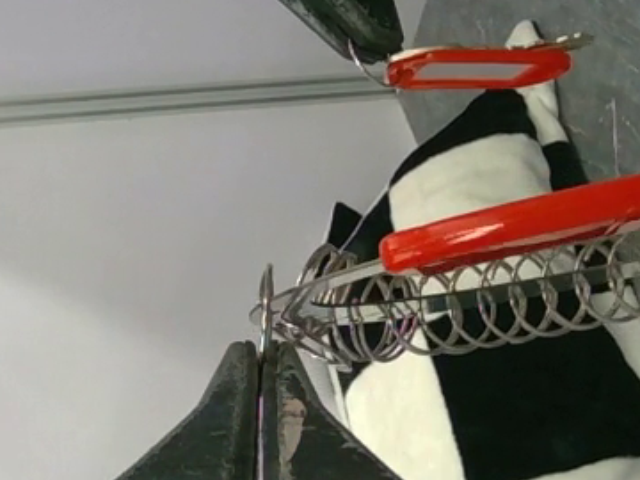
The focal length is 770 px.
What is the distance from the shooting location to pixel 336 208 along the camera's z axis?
95.6 cm

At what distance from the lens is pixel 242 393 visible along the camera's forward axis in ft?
0.376

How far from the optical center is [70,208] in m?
0.936

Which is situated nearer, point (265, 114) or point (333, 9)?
point (333, 9)

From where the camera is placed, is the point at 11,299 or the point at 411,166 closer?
the point at 411,166

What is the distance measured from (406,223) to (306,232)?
30.2 cm

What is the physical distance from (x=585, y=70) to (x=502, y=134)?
8.8 centimetres

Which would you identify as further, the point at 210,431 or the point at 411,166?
the point at 411,166

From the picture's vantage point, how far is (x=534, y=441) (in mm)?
565

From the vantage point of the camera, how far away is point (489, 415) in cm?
58.9

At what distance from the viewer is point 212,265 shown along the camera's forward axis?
93.1 centimetres

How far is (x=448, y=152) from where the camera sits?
0.697m

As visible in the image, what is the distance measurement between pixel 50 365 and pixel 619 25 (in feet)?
2.123

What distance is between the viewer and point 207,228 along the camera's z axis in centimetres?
95.9

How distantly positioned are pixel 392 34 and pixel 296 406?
0.360 feet

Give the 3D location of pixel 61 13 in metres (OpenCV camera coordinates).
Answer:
(-0.310, -0.270, 0.905)

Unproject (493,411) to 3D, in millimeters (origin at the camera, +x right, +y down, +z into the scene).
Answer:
(130, 131, 589)

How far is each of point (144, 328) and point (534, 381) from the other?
0.460 m

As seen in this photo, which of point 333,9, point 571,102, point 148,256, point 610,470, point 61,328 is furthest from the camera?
point 148,256

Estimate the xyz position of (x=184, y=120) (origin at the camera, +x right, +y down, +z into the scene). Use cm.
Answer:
(-18.7, -16.3, 104.4)

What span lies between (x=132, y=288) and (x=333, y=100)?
411mm

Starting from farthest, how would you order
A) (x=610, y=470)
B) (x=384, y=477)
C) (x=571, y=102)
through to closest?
(x=571, y=102), (x=610, y=470), (x=384, y=477)

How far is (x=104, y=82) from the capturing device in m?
1.007
